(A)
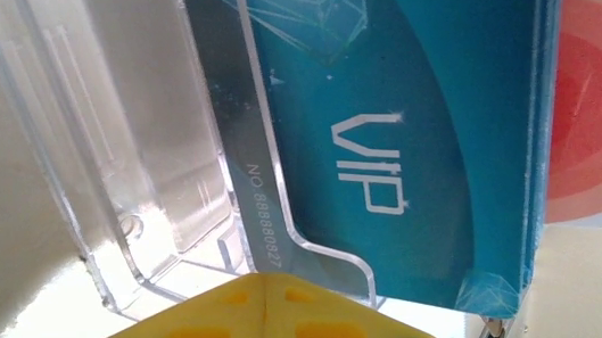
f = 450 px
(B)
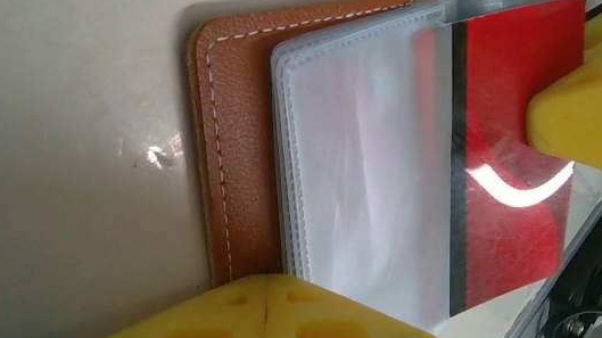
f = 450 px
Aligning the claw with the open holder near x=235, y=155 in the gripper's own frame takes 6 millimeters left and 34 millimeters up.
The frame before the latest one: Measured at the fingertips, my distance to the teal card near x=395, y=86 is 52 millimeters.
